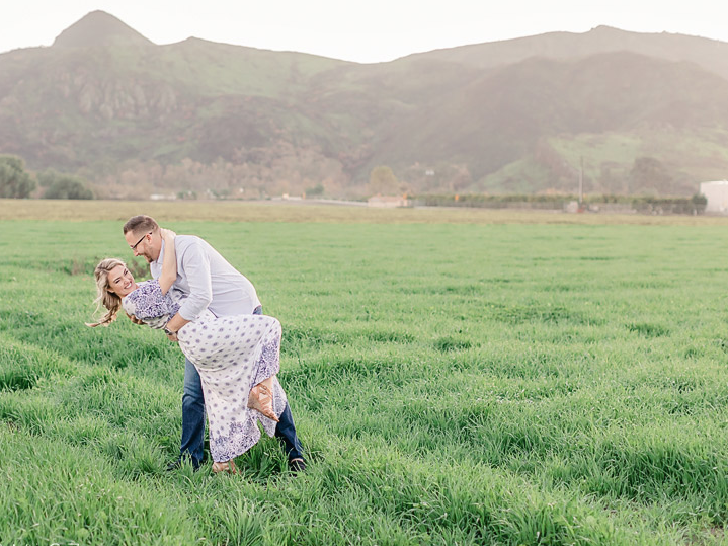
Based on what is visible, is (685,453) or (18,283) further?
(18,283)

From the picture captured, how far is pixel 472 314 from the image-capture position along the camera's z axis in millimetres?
12179

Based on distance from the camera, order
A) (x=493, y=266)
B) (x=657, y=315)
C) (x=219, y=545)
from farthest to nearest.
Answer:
(x=493, y=266)
(x=657, y=315)
(x=219, y=545)

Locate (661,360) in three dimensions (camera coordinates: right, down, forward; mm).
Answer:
(3989, 1170, 8520)

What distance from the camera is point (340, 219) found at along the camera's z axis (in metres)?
61.8

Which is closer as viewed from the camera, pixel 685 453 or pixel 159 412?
pixel 685 453

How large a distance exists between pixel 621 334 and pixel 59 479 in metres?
8.85

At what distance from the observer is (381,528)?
4033 mm

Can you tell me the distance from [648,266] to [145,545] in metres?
21.2

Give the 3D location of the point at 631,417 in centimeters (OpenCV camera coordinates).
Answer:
(259, 141, 615)

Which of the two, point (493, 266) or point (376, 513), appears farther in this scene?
point (493, 266)

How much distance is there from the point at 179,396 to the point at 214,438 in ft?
6.89

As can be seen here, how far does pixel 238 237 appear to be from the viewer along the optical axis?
35542mm

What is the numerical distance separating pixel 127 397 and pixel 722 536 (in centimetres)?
553

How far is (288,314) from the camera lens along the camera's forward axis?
38.4ft

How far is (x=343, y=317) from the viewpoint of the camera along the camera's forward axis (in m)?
11.5

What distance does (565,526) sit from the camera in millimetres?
3990

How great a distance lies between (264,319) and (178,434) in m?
1.75

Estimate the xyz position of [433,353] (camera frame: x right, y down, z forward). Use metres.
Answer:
(0.98, 1.13, 8.84)

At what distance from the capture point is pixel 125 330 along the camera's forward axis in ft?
32.2

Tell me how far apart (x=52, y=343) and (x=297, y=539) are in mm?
7020

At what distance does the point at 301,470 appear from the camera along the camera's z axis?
5006 mm

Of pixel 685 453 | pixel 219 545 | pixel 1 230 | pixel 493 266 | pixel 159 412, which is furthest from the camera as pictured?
pixel 1 230
